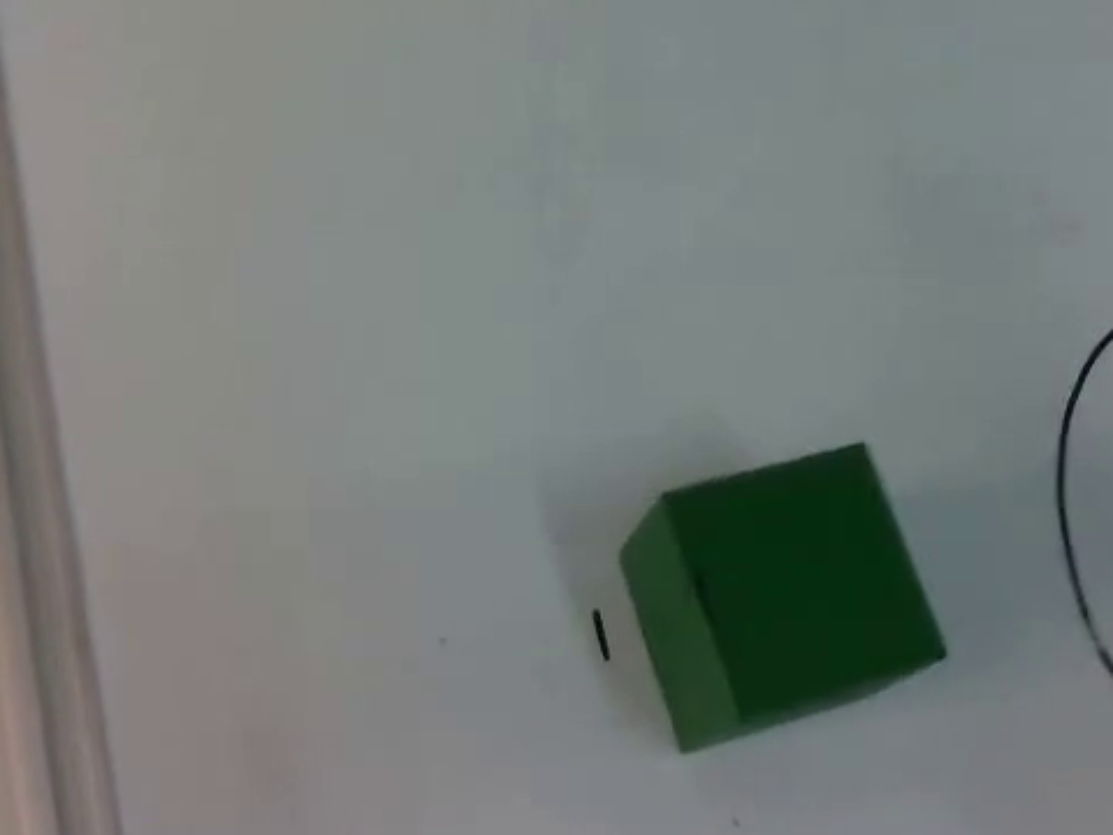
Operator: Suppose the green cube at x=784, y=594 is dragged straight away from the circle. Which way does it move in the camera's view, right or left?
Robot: left
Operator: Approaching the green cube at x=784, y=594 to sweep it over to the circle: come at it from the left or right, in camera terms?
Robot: left
